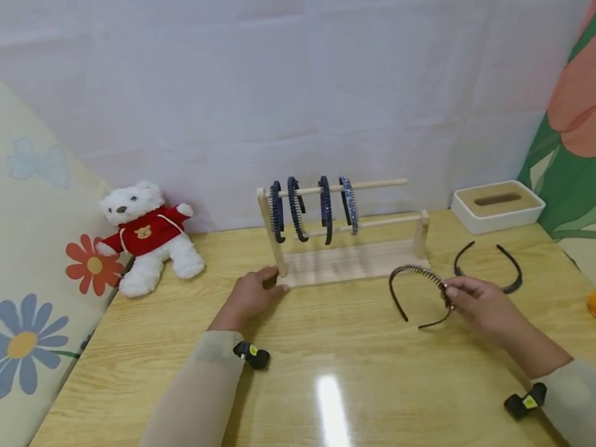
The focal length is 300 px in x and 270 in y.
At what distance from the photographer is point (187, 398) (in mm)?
427

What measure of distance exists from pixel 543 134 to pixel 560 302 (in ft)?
1.31

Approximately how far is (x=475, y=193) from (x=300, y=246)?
0.45 meters

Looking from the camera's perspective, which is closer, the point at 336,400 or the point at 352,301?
the point at 336,400

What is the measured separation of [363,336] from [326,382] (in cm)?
10.7

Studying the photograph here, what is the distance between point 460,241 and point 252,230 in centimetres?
52.9

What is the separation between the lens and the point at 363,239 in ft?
2.35

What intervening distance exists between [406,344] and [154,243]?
593 millimetres

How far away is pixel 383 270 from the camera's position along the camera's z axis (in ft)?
2.07

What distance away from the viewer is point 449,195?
0.74 m

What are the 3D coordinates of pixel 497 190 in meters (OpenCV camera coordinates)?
(0.489, -0.090, 0.684)

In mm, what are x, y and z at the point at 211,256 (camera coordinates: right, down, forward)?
(-206, 88, 770)

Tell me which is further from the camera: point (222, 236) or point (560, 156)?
point (222, 236)

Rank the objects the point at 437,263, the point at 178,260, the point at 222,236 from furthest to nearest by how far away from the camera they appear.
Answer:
the point at 222,236 → the point at 178,260 → the point at 437,263

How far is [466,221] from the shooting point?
680mm

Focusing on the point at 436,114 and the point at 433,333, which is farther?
the point at 436,114

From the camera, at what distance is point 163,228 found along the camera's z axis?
0.73 metres

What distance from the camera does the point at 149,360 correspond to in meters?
0.58

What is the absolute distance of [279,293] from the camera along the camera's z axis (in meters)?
0.63

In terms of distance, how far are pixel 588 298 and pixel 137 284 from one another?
35.40 inches

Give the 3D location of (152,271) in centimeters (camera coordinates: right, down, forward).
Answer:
(-32.0, 11.8, 72.5)

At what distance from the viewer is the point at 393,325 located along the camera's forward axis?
1.822ft

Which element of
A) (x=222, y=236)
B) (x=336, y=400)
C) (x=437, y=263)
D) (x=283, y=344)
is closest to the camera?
(x=336, y=400)
